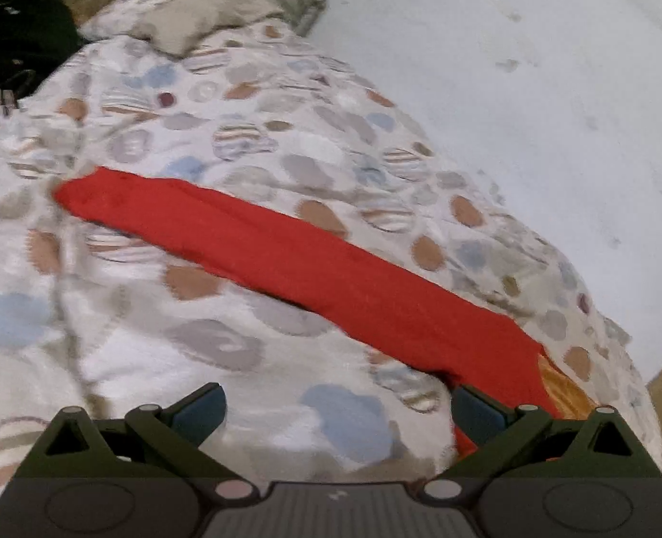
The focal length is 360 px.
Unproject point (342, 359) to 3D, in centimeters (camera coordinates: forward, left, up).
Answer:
(24.0, -0.8, -6.2)

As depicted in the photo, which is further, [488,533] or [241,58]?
[241,58]

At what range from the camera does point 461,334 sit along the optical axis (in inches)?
12.95

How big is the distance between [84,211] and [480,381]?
0.389 m

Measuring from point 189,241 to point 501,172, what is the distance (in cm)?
133.9

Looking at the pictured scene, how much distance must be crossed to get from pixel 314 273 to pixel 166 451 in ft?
0.755

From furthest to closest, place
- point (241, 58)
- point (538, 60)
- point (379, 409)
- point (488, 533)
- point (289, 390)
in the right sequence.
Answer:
point (538, 60)
point (241, 58)
point (379, 409)
point (289, 390)
point (488, 533)

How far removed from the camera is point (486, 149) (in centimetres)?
128.7

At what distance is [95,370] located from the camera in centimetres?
15.9

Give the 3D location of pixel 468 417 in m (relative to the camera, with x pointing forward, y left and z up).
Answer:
(0.113, -0.050, -0.053)

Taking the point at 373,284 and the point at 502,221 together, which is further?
the point at 502,221

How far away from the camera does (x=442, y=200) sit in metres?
0.515

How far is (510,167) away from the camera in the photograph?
4.116ft

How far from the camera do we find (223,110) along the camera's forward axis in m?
0.458

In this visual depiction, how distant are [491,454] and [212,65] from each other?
667 mm

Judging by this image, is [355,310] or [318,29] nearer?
[355,310]

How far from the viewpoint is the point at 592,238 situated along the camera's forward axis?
3.729ft

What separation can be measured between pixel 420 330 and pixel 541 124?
1.306 metres

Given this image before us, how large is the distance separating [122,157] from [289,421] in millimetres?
363

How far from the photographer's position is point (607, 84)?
3.153 ft

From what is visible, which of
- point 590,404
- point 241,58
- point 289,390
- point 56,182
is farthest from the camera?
point 241,58

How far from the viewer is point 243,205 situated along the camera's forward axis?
0.327 m

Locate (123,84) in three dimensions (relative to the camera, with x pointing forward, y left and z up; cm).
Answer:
(44.4, 33.2, 30.5)
